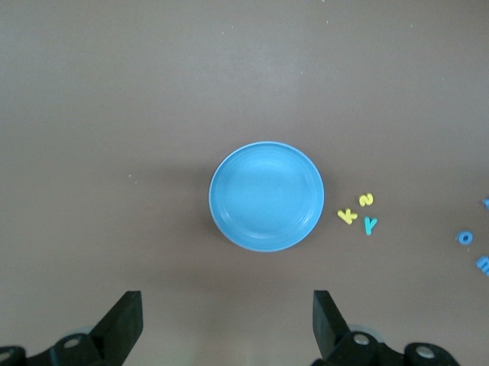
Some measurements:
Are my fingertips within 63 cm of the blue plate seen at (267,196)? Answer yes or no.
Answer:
yes
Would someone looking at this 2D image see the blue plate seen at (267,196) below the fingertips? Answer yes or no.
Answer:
no
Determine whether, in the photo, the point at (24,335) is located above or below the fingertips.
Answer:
below
